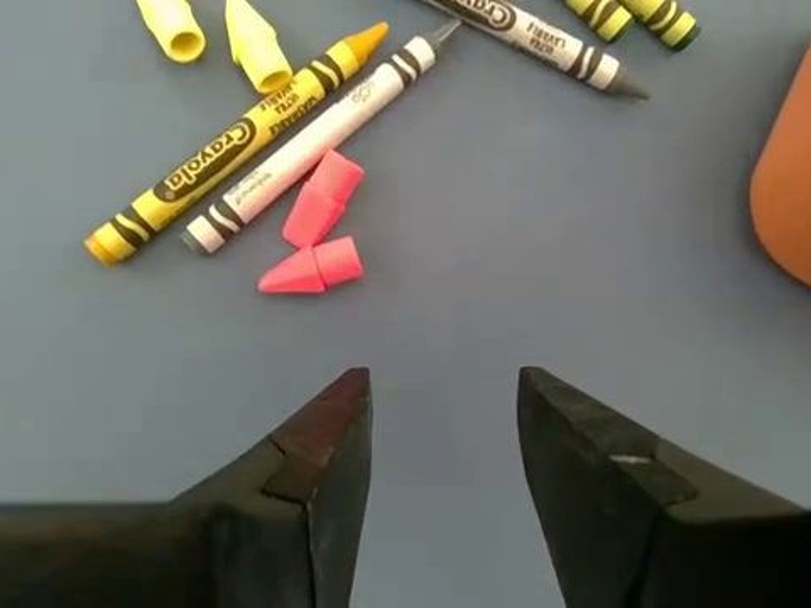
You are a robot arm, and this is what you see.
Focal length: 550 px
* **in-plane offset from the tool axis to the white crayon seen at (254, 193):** 0.046m left, 0.034m up
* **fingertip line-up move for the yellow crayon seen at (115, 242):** 0.076m left, 0.024m up
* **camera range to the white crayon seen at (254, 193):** 0.133m
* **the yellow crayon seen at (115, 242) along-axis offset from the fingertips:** 0.028m
